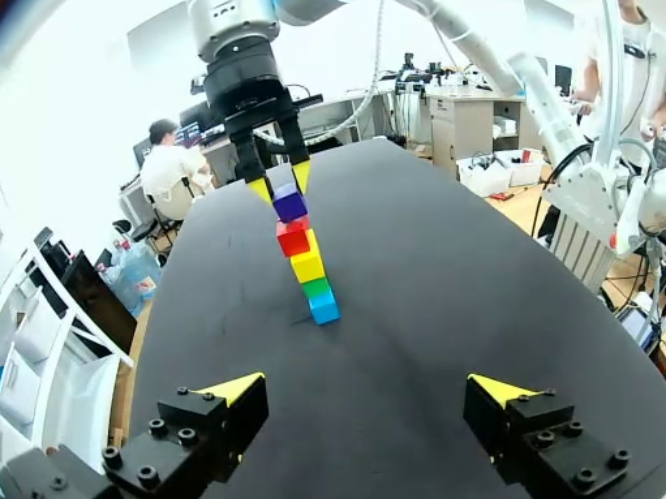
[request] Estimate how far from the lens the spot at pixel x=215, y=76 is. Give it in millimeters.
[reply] About 188 millimeters from the camera.
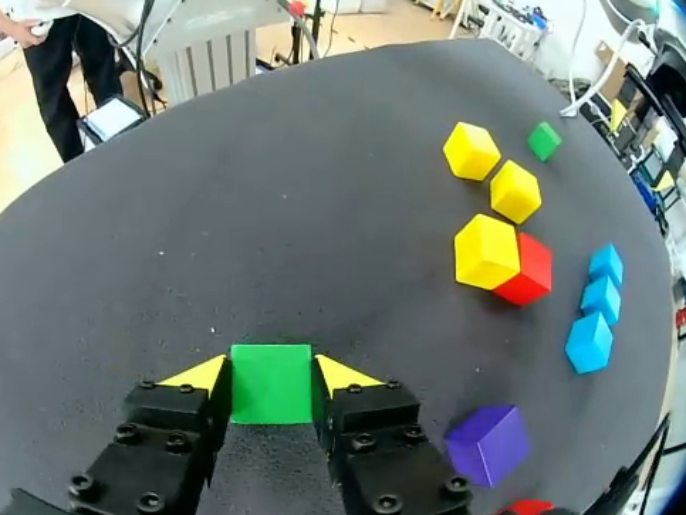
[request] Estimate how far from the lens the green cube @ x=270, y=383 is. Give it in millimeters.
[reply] About 110 millimeters from the camera.
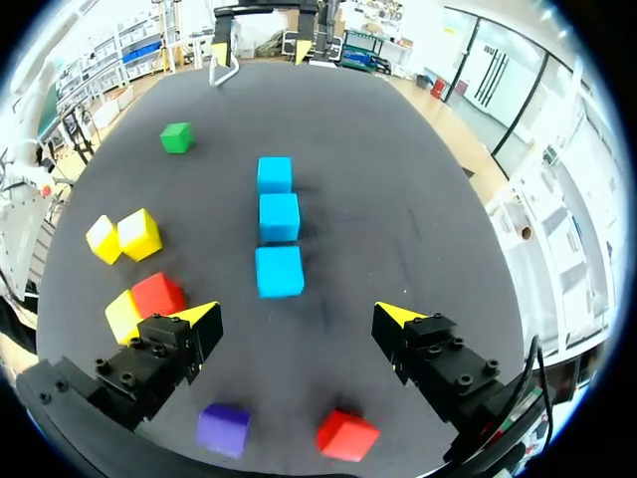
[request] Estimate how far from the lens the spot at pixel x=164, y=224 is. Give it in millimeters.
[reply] About 171 millimeters from the camera.
